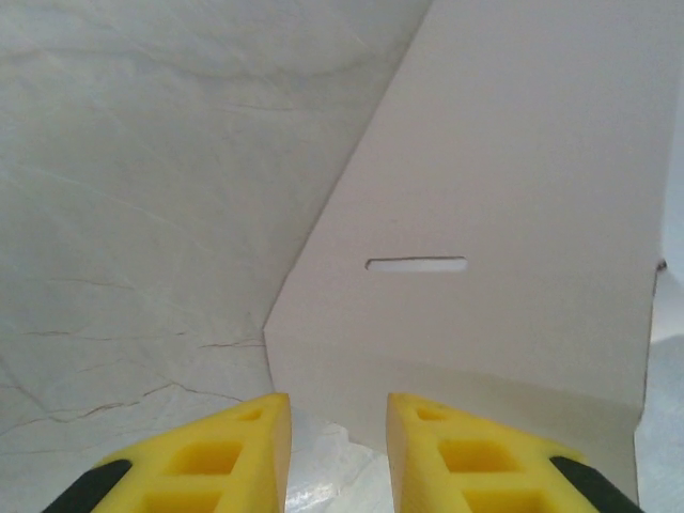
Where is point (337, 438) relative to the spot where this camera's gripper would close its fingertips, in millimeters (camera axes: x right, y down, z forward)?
(0, 46, 94)

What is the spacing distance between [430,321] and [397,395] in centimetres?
3.5

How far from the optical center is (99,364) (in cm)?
13.6

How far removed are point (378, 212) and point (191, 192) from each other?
0.072 m

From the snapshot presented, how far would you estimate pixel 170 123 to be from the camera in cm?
15.6

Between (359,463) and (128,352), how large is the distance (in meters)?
0.115

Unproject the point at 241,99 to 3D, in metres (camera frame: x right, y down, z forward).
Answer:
(-0.039, -0.065, 0.173)

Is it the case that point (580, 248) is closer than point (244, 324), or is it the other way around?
point (580, 248)

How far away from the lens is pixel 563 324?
0.093 m

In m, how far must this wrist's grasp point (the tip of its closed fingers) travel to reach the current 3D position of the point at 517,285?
0.054

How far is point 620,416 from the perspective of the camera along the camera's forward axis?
79 millimetres

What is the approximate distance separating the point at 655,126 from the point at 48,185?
0.174 meters

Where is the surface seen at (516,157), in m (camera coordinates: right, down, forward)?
(0.057, -0.031, 0.131)

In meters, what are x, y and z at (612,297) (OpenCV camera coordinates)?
(0.059, 0.009, 0.089)

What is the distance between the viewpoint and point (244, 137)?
17.3 centimetres

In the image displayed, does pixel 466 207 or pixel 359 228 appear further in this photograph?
pixel 359 228

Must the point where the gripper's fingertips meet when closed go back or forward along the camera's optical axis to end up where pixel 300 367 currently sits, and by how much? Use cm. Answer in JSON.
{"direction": "forward", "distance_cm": 6.3}

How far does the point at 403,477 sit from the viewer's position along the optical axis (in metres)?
0.075

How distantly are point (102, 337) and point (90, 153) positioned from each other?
0.061 meters

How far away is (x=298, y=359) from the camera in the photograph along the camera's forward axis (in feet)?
0.511

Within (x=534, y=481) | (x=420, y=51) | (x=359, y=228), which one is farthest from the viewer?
(x=420, y=51)

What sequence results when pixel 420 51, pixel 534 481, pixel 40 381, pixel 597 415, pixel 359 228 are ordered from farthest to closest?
1. pixel 420 51
2. pixel 359 228
3. pixel 40 381
4. pixel 597 415
5. pixel 534 481

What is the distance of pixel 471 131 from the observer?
153mm

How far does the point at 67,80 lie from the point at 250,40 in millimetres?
75

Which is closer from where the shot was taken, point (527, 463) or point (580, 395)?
point (527, 463)

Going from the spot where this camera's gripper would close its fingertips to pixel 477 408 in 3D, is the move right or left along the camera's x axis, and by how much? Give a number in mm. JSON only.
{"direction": "right", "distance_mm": 34}

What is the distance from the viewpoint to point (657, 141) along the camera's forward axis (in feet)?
0.331
